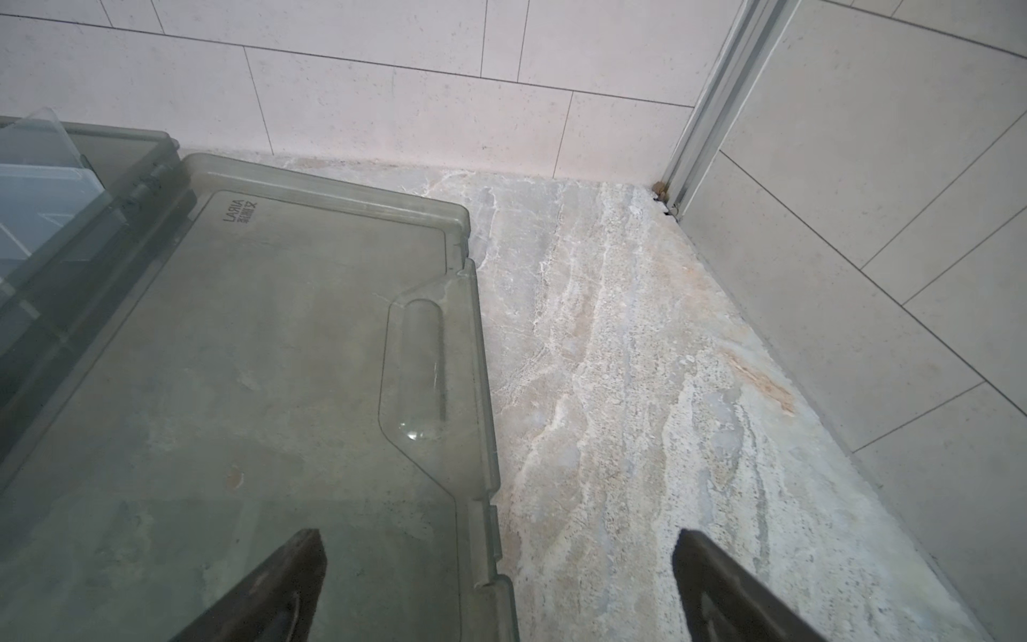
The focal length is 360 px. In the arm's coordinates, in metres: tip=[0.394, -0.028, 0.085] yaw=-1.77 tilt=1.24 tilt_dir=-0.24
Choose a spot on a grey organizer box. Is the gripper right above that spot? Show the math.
Grey organizer box: pixel (276, 399)
Where the gripper would land: (470, 609)
Gap right in the image ≈ -0.107 m
Gap up in the image ≈ 0.085 m
Image right, in the arm's axes = (cos(yaw), sin(yaw)) = (cos(-1.77), sin(-1.77)) = (-0.198, -0.980)
Image up, in the arm's axes = (-sin(yaw), cos(yaw)) = (0.980, -0.198)
Move = gap right · image right + gap up · image up = -0.107 · (-0.198, -0.980) + 0.085 · (0.980, -0.198) = (0.104, 0.088) m
Goal = tip + move = (0.394, -0.028) + (0.104, 0.088) = (0.498, 0.060) m
Distance to move = √(0.104² + 0.088²) = 0.136 m
Lined up (within 0.02 m)? 0.136 ≥ 0.02, so no
